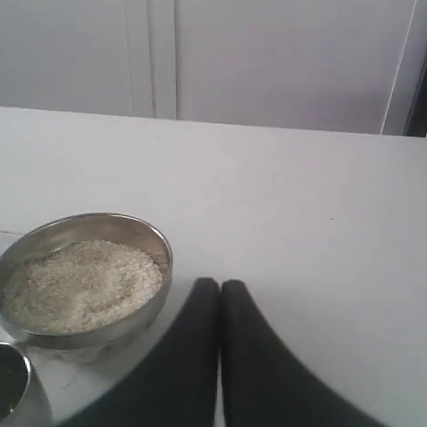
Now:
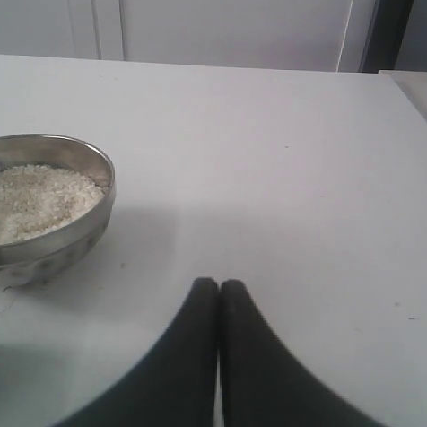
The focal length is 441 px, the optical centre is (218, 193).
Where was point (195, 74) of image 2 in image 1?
[244, 135]
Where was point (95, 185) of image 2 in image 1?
[153, 262]
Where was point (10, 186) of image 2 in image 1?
[79, 261]
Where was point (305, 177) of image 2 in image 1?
[351, 252]
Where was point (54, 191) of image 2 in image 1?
[117, 268]
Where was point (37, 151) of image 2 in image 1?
[103, 228]
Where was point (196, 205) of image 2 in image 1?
[244, 278]
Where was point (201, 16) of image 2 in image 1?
[251, 71]
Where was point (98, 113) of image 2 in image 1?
[153, 174]
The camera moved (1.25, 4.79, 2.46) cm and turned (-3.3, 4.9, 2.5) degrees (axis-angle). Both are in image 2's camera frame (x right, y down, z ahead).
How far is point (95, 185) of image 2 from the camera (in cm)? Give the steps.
Match in image 1: (153, 262)
Lens distortion: small
Corrected for the turn = (153, 262) rotated by (3.3, -4.9, -2.5) degrees = (117, 241)
Parallax in y = 241 − 185 = 56 px
Pixels from centre = 241 − 193 = 48 px
Depth = (focal length × move down − pixels from centre × move ahead) ÷ parallax = (441 × 4.79 − 48 × 2.46) ÷ 56 = (2112.39 − 118.08) ÷ 56 = 1994.31 ÷ 56 = 35.6 cm
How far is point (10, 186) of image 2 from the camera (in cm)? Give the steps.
Match in image 1: (79, 261)
Lens distortion: small
Corrected for the turn = (79, 261) rotated by (3.3, -4.9, -2.5) degrees = (40, 244)
Parallax in y = 244 − 186 = 58 px
Pixels from centre = 244 − 193 = 51 px
Depth = (focal length × move down − pixels from centre × move ahead) ÷ parallax = (441 × 4.79 − 51 × 2.46) ÷ 58 = (2112.39 − 125.46) ÷ 58 = 1986.93 ÷ 58 = 34.3 cm
